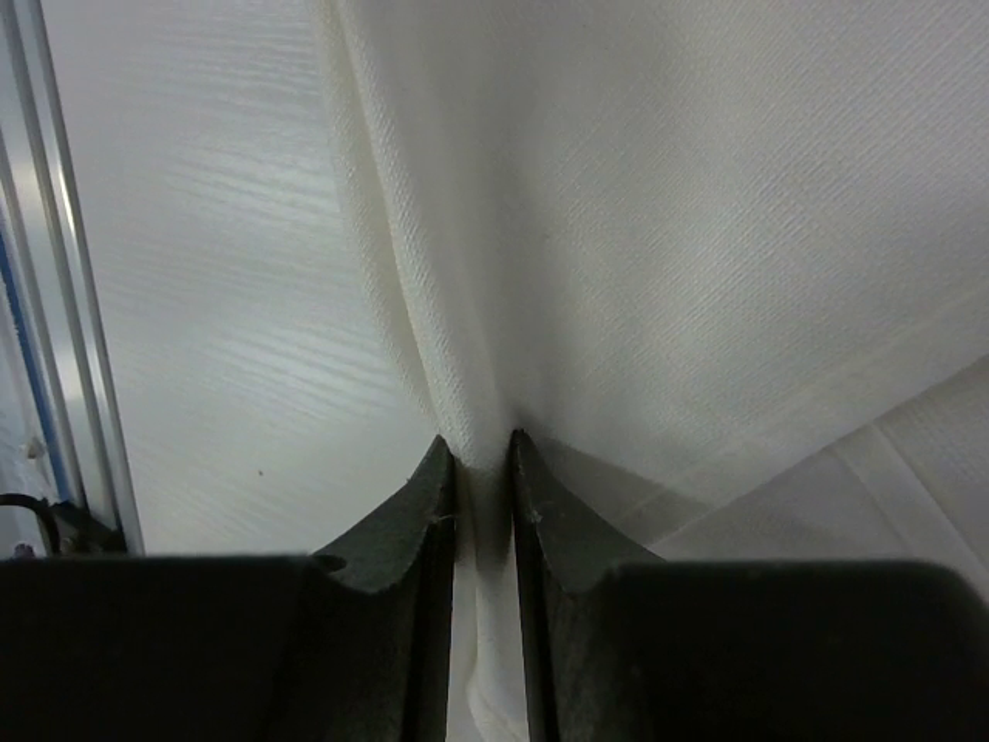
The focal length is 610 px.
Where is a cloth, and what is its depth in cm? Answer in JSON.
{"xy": [668, 235], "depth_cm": 11.3}
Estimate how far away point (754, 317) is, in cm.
10.7
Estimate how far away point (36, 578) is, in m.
0.03
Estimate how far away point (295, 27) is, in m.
0.15
